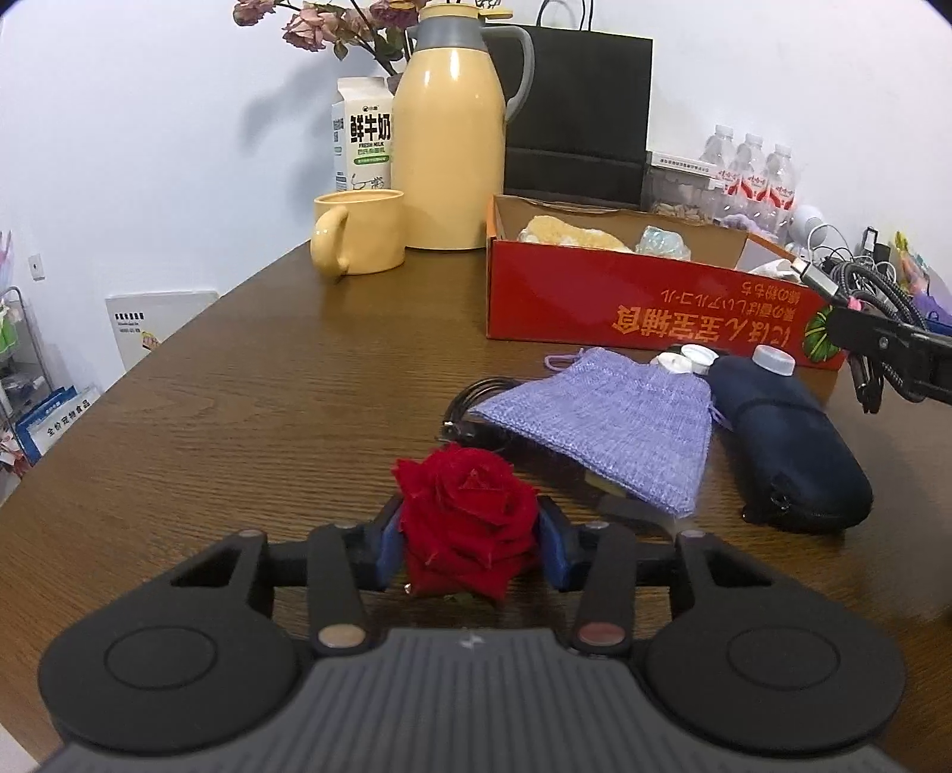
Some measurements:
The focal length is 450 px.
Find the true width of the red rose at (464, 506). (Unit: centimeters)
4.0
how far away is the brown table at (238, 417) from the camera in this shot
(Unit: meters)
0.223
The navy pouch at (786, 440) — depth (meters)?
0.174
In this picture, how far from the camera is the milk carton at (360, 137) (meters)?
0.511
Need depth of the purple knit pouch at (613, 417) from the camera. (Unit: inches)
7.9
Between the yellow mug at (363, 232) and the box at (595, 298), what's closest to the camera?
box
